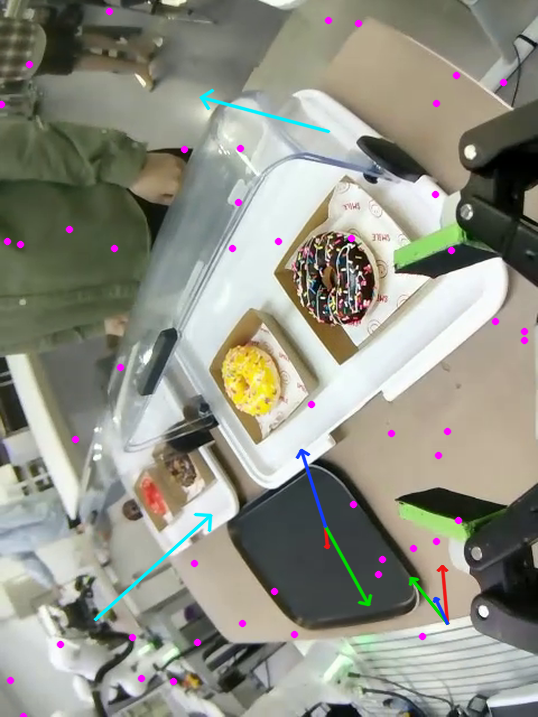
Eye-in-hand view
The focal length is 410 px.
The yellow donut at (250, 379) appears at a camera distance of 50.2 centimeters.
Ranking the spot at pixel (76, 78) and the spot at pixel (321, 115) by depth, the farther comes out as the spot at pixel (76, 78).
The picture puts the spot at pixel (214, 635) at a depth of 194.6 centimeters.
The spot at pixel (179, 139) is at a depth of 170.7 centimeters.
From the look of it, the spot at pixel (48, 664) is 293.0 centimeters from the camera.
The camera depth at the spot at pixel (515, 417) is 32.8 centimeters.
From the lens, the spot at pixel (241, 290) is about 52.7 centimeters away.
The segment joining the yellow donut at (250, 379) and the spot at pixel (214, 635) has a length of 218.0 centimeters.
